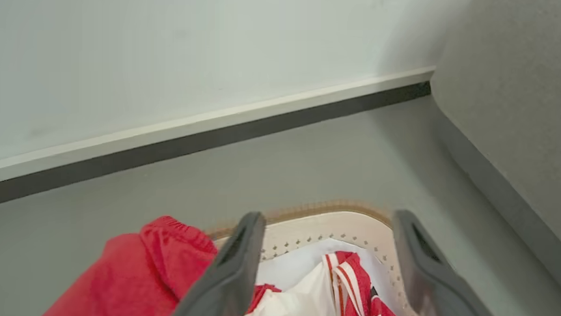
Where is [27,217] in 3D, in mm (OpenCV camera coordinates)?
(-359, 86, 478)

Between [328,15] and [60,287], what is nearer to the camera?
[60,287]

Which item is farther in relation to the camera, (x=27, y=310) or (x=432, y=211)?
(x=432, y=211)

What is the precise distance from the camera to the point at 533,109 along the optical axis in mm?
340

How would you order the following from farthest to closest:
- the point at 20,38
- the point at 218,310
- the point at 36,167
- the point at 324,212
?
the point at 36,167
the point at 20,38
the point at 324,212
the point at 218,310

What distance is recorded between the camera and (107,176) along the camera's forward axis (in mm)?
528

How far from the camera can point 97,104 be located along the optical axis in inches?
17.80

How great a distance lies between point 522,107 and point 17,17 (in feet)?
1.834

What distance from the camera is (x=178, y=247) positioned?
0.864 feet

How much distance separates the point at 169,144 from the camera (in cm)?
53.4

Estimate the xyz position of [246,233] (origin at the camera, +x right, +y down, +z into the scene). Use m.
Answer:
(-0.010, 0.022, 0.093)

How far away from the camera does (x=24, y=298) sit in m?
0.402

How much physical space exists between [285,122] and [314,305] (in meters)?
0.365

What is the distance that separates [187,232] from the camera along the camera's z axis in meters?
0.282

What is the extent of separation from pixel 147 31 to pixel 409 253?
0.419 meters

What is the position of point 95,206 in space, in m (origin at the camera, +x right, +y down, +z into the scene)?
(-0.271, 0.072, 0.493)

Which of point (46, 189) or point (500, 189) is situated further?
point (46, 189)

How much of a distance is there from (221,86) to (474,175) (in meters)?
0.415

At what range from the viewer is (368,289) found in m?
0.304

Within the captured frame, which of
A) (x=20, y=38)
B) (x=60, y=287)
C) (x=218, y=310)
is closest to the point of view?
(x=218, y=310)

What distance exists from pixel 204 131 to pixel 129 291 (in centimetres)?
31.8

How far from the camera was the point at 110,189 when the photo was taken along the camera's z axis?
0.512 metres

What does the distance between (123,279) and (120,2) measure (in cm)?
29.6
